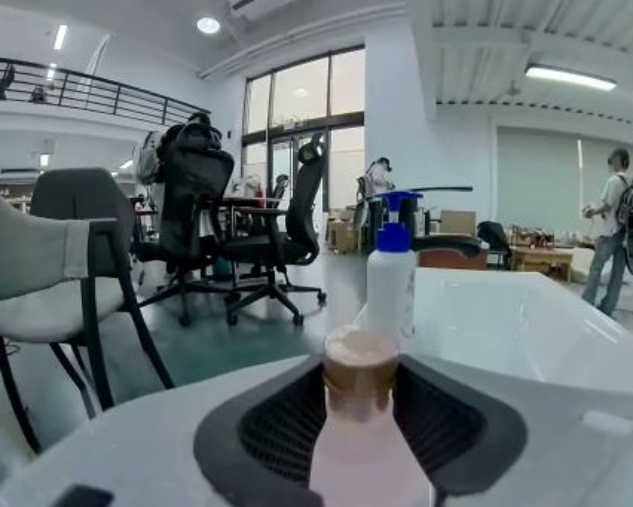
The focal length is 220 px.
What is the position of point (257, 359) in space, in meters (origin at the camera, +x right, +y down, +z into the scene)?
(-0.274, 0.474, 0.973)

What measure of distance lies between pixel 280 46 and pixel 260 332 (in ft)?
19.89

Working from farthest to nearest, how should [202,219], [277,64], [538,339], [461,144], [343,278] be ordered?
[277,64], [461,144], [343,278], [202,219], [538,339]

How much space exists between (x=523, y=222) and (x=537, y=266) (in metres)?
0.89

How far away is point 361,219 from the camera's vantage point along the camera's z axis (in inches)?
136.13

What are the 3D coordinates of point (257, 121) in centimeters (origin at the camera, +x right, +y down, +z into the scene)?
(-164.9, -345.8, 544.8)

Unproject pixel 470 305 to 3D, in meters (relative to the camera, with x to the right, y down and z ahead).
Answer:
(0.325, 0.116, 0.404)

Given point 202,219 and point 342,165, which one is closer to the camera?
point 202,219

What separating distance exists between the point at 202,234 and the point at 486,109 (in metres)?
4.54

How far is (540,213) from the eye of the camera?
8.841 feet

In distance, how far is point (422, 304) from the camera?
1.290ft

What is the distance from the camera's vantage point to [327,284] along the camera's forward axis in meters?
2.00

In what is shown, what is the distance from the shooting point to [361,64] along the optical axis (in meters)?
3.96

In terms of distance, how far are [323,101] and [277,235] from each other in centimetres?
476.6

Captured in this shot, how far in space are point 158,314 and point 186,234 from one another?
640mm

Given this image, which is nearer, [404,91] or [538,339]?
[538,339]

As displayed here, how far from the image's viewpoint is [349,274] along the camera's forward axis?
92.29 inches

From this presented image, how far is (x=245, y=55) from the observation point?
447.9 cm

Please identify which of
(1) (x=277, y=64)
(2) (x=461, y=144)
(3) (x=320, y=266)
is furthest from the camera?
(1) (x=277, y=64)

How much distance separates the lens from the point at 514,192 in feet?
9.41

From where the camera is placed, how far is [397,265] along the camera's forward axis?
0.18 m

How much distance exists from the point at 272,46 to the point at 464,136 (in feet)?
15.65

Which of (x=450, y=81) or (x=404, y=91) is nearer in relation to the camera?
(x=450, y=81)
